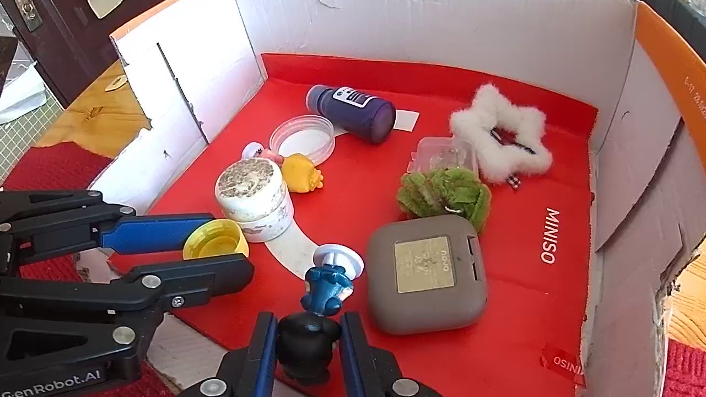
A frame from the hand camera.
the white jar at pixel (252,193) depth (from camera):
15.6 centimeters.
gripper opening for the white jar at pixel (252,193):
3.3 centimeters.
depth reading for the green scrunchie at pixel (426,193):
14.2 centimeters.
